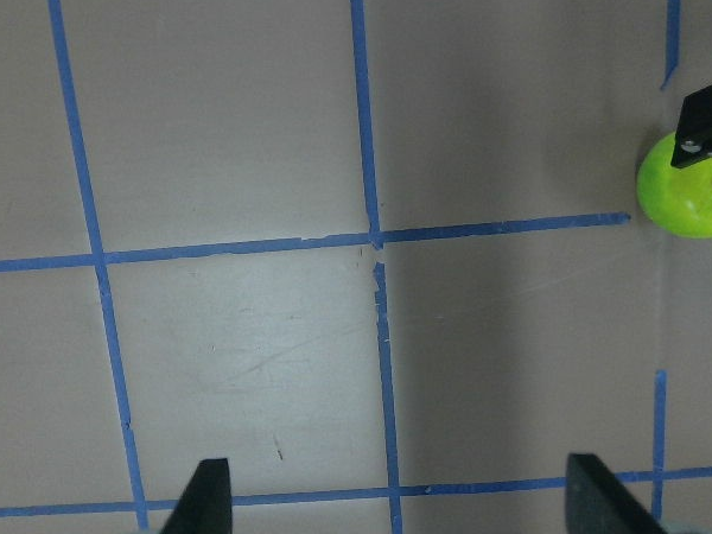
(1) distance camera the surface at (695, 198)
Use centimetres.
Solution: 39.0 centimetres
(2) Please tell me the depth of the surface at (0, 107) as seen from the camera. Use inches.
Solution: 17.5 inches
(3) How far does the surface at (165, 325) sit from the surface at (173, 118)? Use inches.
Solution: 7.0 inches
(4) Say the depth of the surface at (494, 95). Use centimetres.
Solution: 43.8 centimetres
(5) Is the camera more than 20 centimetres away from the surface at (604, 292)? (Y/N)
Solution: Y
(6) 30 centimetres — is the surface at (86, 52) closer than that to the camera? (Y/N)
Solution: N
